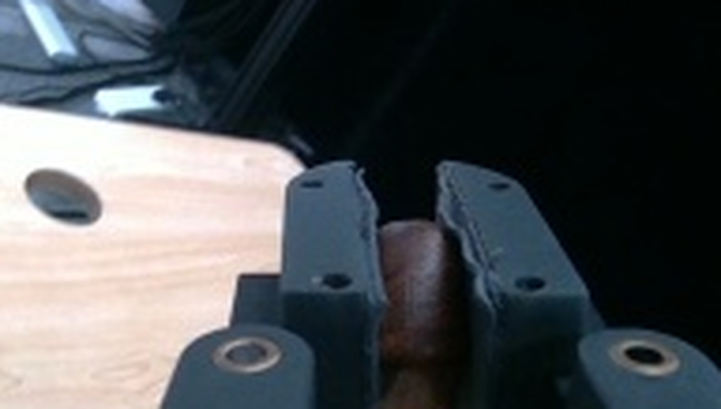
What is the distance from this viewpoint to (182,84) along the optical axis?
2060 millimetres

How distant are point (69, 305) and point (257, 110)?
1.344m

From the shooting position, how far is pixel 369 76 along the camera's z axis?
5.316 ft

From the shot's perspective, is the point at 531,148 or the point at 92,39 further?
the point at 92,39

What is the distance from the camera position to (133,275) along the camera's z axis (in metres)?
0.485

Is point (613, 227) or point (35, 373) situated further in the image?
point (613, 227)

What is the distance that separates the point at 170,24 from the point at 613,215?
3.795ft

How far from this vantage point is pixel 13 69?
174.7cm

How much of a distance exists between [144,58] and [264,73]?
53.6 centimetres

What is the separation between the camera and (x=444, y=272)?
10.1cm

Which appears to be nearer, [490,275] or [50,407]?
[490,275]

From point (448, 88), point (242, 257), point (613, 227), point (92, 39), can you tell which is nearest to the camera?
point (242, 257)

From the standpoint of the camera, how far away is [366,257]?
9.1 cm

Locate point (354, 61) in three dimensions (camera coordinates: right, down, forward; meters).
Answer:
(-0.012, -0.282, 1.644)

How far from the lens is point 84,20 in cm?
208.5

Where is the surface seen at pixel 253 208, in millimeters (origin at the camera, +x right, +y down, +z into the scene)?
(-82, 3, 624)

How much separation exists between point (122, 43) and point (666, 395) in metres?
2.173

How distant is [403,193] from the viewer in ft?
5.118

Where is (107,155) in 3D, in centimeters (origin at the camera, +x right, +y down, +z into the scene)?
(-17.5, -3.3, 56.3)

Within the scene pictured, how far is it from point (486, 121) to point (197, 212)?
94.4cm

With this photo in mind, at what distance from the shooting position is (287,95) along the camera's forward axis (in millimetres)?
1759

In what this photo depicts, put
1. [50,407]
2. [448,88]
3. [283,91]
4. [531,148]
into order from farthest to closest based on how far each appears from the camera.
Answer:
[283,91], [448,88], [531,148], [50,407]

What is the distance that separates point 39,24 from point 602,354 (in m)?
2.041
